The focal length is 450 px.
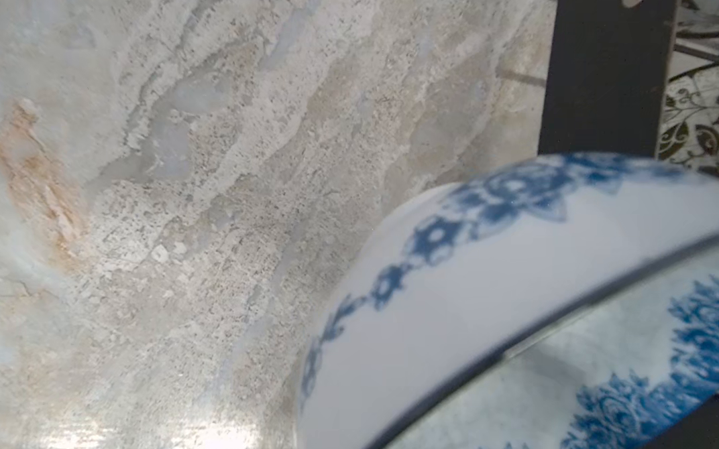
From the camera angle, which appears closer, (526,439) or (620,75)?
(526,439)

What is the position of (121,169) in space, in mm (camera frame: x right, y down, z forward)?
(-89, -19, 158)

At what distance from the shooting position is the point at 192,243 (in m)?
0.171

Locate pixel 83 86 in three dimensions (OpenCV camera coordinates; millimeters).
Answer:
(-99, -46, 150)

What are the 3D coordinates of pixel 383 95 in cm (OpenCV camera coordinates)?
(0.9, -5.3, 19.8)

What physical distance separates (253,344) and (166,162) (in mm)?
78

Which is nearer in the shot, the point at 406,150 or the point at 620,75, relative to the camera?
the point at 620,75

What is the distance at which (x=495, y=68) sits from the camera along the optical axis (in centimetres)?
21.9

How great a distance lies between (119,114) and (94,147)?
0.014 metres

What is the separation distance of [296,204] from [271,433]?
0.093m

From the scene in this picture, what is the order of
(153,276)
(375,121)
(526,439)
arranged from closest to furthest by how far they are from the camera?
(526,439), (153,276), (375,121)

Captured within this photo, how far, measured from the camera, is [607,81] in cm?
17.5

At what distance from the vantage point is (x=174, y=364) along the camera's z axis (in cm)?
17.3

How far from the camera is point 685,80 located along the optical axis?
0.640ft

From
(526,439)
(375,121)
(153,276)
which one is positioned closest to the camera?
(526,439)

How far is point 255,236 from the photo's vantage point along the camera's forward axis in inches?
7.13

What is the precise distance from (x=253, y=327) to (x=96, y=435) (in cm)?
7.0

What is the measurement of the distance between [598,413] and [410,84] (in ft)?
0.440

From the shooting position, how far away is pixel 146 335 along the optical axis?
168mm

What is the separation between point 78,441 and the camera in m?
0.162

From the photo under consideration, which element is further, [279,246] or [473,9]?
[473,9]

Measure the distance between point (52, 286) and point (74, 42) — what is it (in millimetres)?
83

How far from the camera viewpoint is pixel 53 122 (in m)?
0.148
